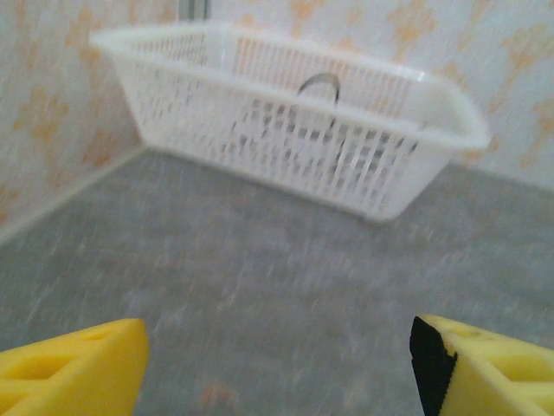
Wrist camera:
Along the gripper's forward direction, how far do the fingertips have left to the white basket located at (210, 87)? Roughly 0.218 metres.
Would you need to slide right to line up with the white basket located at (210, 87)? No.
